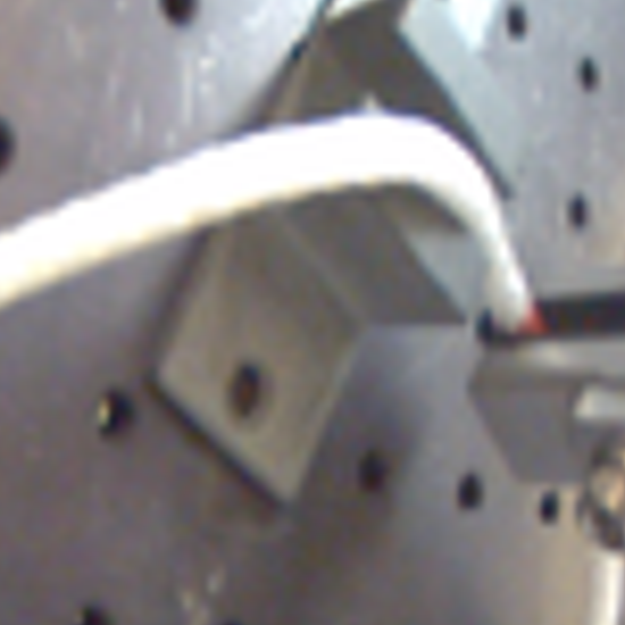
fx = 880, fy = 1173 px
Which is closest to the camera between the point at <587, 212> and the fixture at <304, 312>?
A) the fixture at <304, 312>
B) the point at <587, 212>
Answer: A
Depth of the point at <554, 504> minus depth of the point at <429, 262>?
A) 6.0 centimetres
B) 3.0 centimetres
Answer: A
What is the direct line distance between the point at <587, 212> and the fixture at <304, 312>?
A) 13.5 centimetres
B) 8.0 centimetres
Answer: B
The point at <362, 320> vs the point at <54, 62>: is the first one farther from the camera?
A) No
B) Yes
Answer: B
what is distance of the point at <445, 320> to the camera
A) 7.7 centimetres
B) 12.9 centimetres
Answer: B
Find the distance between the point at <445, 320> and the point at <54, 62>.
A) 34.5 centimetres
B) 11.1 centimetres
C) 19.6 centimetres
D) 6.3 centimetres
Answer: D
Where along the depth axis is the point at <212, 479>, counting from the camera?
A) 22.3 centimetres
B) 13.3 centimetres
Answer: B
